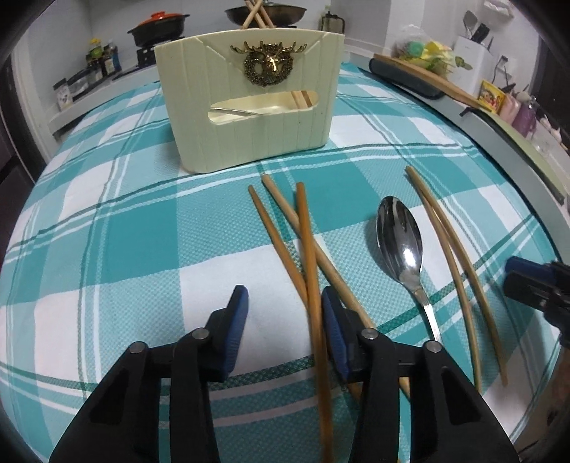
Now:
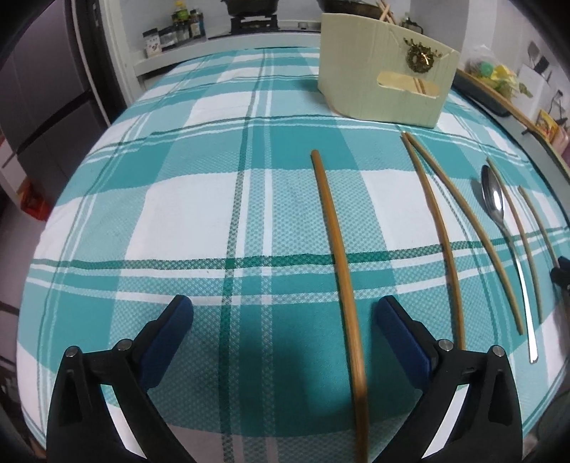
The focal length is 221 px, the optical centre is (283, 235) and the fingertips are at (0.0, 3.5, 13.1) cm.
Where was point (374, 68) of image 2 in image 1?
[200, 102]
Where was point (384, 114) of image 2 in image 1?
[239, 154]
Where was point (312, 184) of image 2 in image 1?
[129, 300]
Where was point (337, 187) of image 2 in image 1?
[149, 301]
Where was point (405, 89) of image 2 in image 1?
[260, 113]
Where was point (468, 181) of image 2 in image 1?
[362, 225]
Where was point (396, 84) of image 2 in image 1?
[250, 108]
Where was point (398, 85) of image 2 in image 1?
[255, 108]
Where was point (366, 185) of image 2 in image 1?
[181, 293]
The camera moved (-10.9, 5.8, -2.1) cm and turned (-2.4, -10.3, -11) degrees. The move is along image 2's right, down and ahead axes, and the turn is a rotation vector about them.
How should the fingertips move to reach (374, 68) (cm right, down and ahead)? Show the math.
Match in image 1: (200, 102)
Lens distortion: too large to triangulate
Depth by eye ≈ 16.0 cm
Right of the camera ≈ 9.3 cm
Down from the camera ≈ -16.9 cm
Offset = (right, down, depth) − fingertips = (9.3, -16.9, 16.0) − (0.0, 3.5, 13.1) = (9.3, -20.4, 2.9) cm
Would the fingertips close on that exact spot? no
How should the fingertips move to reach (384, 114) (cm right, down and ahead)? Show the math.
Match in image 1: (239, 154)
Lens distortion: too large to triangulate
Depth by eye ≈ 20.8 cm
Right of the camera ≈ 11.8 cm
Down from the camera ≈ -14.2 cm
Offset = (right, down, depth) − fingertips = (11.8, -14.2, 20.8) − (0.0, 3.5, 13.1) = (11.8, -17.7, 7.7) cm
Would the fingertips close on that exact spot? no
